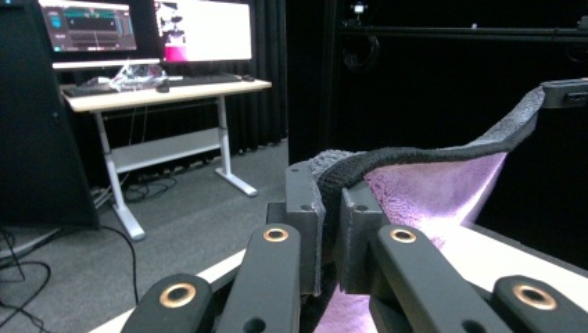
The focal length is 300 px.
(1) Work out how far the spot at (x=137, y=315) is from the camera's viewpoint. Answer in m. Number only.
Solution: 0.05
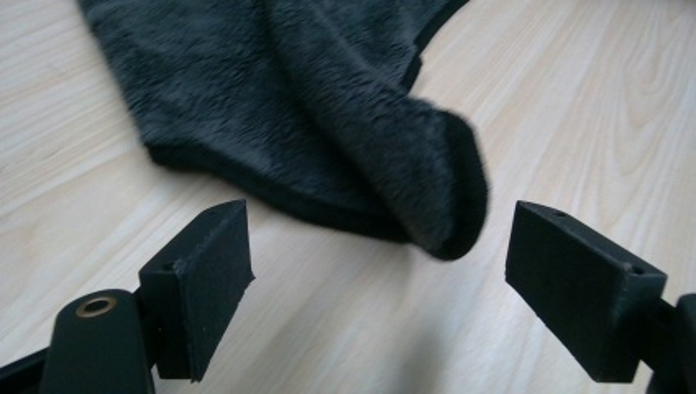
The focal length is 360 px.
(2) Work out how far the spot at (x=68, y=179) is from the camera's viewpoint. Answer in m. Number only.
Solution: 0.14
